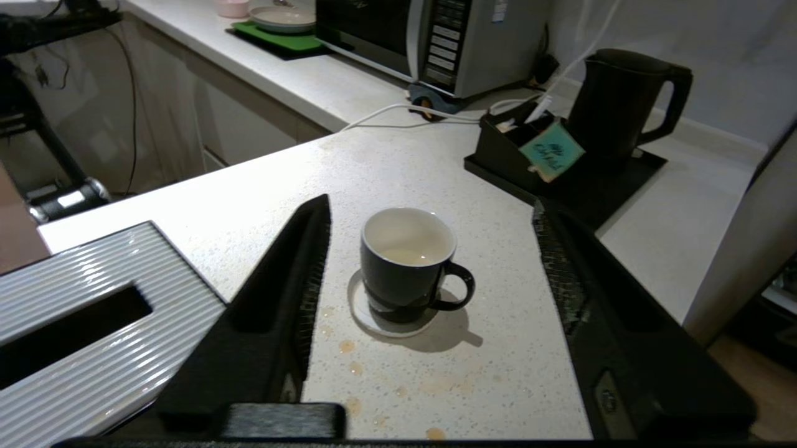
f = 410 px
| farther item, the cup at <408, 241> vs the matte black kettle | the matte black kettle |
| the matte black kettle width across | 6.8 in |
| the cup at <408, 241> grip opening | 3.5 in |
